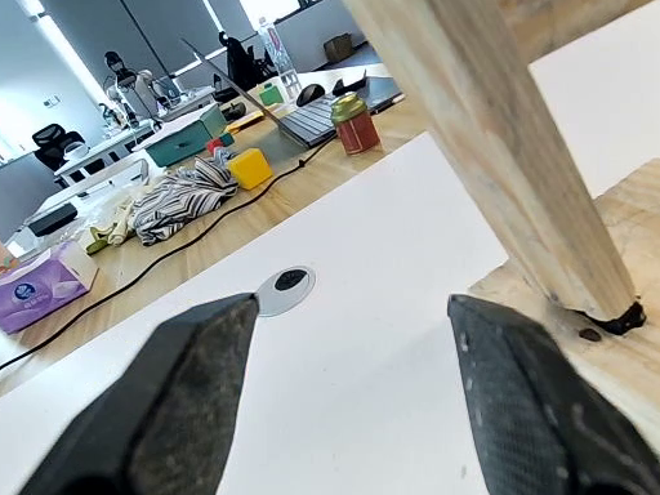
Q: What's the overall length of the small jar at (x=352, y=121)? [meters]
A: 0.076 m
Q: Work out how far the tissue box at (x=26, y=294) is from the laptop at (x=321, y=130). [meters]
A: 0.514 m
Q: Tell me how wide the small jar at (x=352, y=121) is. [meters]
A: 0.049 m
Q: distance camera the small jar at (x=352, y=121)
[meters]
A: 0.527 m
